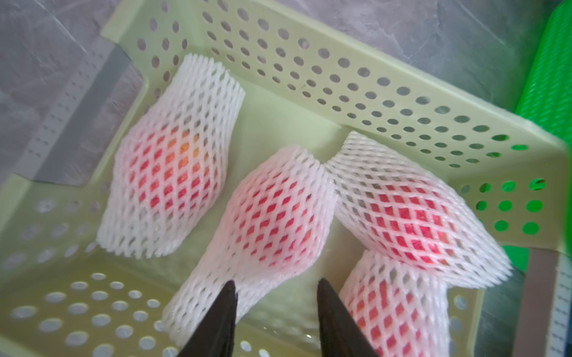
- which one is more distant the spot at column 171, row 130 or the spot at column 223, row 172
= spot at column 223, row 172
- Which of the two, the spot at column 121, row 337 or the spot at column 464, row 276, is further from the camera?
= spot at column 464, row 276
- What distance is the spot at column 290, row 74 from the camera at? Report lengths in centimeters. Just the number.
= 16.9
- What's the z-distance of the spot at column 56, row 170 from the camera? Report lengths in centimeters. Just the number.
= 10.3
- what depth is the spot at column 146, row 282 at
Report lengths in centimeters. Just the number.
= 16.1
